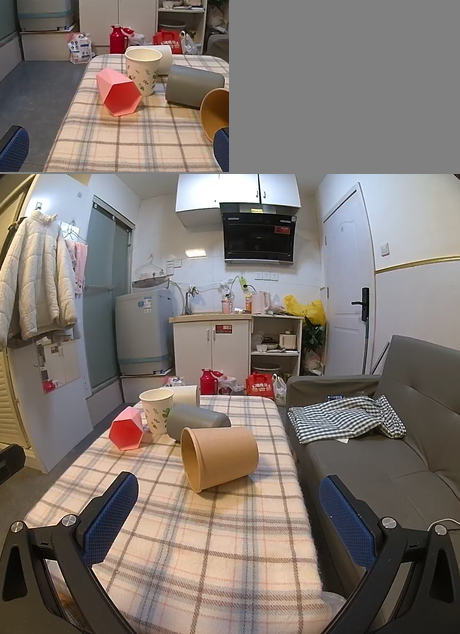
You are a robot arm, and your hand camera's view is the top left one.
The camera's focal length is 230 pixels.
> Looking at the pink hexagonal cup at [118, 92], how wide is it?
6.1 cm
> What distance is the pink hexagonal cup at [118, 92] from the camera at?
36.8 cm
